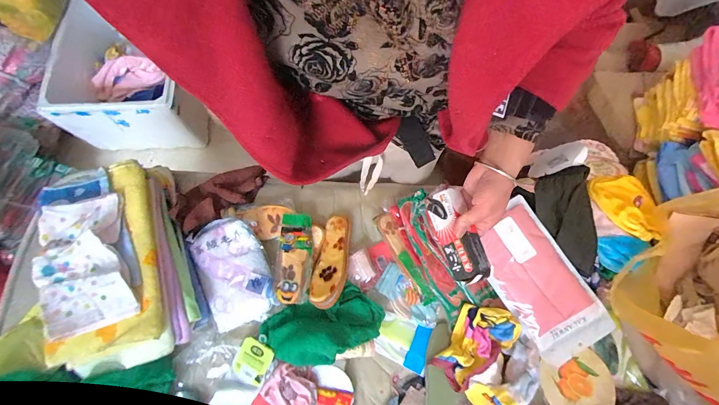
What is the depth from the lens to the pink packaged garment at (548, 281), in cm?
60.6
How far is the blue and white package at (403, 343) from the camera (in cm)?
64.2
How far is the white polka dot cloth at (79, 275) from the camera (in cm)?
52.0
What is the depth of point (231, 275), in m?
0.606
